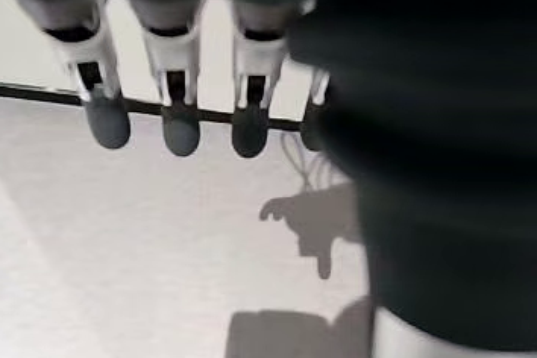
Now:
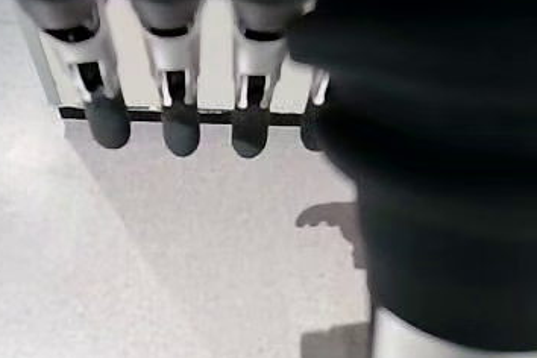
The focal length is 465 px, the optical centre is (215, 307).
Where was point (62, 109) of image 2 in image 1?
out of view
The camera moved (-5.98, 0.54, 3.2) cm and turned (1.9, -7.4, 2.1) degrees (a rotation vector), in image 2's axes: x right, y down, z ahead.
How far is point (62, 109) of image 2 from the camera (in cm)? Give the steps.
In image 1: out of view, so can't triangulate
Depth ≈ 60.0 cm
